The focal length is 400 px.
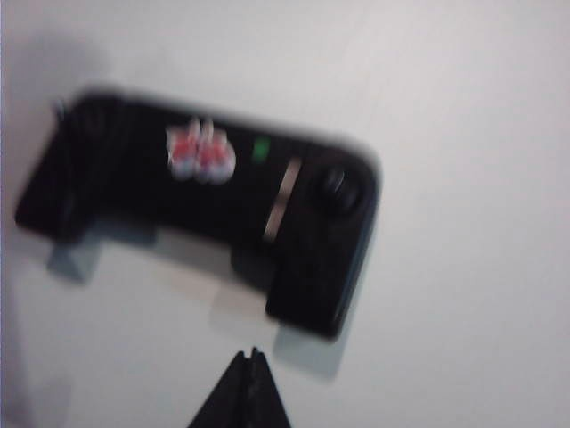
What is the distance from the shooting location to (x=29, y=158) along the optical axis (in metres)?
0.308

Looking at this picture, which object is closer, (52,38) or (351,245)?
(351,245)

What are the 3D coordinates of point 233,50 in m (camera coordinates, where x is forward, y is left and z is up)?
(0.283, 0.039, 0.113)

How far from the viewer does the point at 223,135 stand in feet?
0.793

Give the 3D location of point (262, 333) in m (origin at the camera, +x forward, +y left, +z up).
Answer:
(0.247, 0.017, -0.074)

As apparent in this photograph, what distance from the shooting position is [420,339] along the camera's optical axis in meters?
0.224

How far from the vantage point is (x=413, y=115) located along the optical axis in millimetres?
245

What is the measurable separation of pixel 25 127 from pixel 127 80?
0.092 meters

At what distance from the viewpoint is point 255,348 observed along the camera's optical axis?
246 mm

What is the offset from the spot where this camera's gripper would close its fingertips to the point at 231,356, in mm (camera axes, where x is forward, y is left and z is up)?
(154, 27, -51)

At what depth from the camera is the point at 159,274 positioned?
26.8 centimetres

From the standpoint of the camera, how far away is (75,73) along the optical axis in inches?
12.29

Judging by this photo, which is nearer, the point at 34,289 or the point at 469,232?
the point at 469,232

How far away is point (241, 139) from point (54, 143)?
11.5 cm

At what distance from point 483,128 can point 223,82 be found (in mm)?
169

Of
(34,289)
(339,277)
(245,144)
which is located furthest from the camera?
(34,289)

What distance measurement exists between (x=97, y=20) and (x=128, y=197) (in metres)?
0.166

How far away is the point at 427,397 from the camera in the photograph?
21.9cm

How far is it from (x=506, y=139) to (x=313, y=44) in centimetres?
13.4

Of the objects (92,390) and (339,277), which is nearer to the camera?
(339,277)

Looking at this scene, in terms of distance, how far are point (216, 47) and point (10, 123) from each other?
17.7 cm

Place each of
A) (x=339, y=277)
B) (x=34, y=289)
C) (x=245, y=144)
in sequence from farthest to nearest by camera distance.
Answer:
1. (x=34, y=289)
2. (x=245, y=144)
3. (x=339, y=277)

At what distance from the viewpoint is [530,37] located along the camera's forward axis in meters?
0.236

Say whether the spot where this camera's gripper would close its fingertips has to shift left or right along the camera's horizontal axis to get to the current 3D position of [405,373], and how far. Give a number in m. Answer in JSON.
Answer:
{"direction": "right", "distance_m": 0.072}

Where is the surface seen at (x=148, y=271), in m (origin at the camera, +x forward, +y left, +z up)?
(0.270, 0.094, -0.039)

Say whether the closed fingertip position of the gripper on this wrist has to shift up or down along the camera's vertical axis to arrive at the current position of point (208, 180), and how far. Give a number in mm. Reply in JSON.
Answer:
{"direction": "up", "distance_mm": 56}

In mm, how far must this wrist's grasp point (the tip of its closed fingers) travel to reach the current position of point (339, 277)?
105
